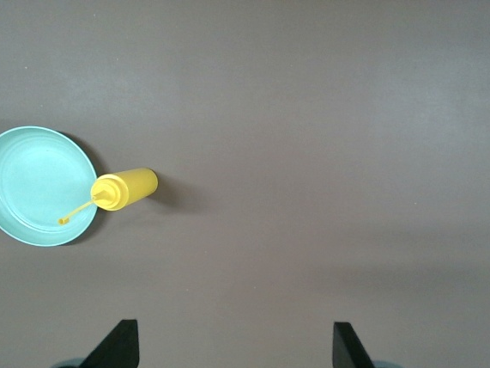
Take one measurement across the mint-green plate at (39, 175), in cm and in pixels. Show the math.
Real span ≈ 19.6 cm
Opposite edges: (40, 127), (40, 245)
Span in pixels = 245 − 127 = 118 px
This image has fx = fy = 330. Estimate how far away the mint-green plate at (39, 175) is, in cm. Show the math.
Distance from the camera = focal length × real span ÷ span in pixels = 330 × 19.6 ÷ 118 = 54.8 cm
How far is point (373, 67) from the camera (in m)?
0.52
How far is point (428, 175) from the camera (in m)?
0.55
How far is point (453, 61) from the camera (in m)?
0.52
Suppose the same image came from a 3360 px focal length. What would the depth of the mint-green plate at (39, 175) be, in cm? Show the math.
Distance from the camera = focal length × real span ÷ span in pixels = 3360 × 19.6 ÷ 118 = 558.1 cm
